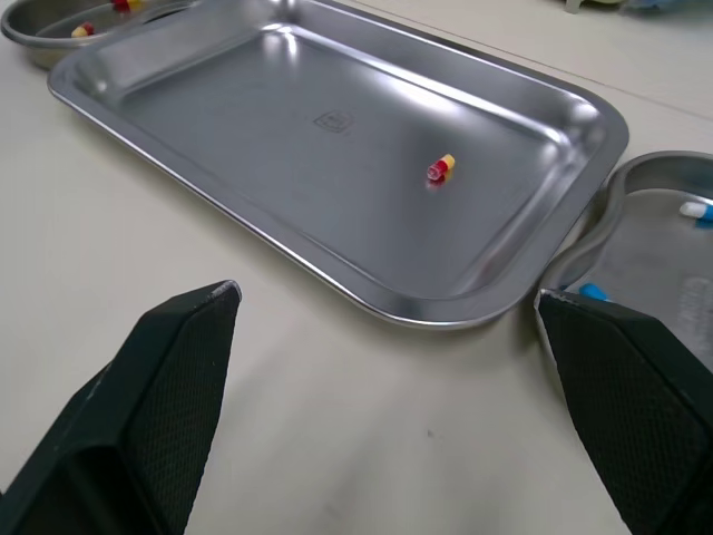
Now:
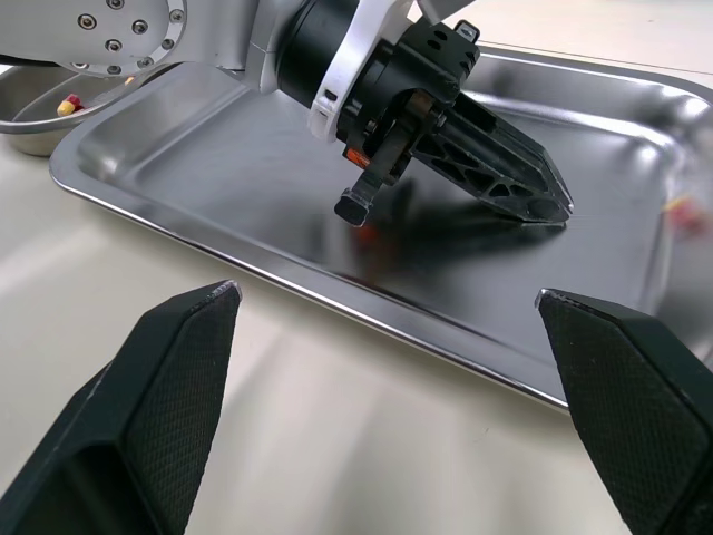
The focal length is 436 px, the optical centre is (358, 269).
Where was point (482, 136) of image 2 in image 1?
moved
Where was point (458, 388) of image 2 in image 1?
[314, 290]
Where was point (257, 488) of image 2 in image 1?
hidden
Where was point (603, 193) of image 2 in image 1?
[495, 175]
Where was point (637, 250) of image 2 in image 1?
[500, 221]
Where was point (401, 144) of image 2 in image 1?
moved
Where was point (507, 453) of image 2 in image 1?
[331, 337]
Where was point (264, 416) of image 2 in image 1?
[166, 284]
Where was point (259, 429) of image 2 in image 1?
[159, 292]
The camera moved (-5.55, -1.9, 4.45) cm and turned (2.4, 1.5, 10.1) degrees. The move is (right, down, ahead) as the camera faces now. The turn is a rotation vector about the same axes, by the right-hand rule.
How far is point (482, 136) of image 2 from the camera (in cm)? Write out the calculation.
Same point in image 1: it moved, so can't triangulate
Depth ~ 17.6 cm
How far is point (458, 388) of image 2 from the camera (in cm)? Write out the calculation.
Same point in image 1: (314, 290)
Lens distortion: small
Without the rotation = (314, 290) rotated by (-2.4, -1.5, -10.1) degrees = (308, 317)
Shift in x = 308 - 458 = -150 px
Pixels from centre = 308 - 358 = -50 px
Depth = (focal length * move right - pixels from centre * move ahead) / shift = (436 * (-5.55) - (-50) * 4.45) / (-150) = (-2419.8 - (-222.5)) / (-150) = -2197.3 / (-150) = 14.6 cm
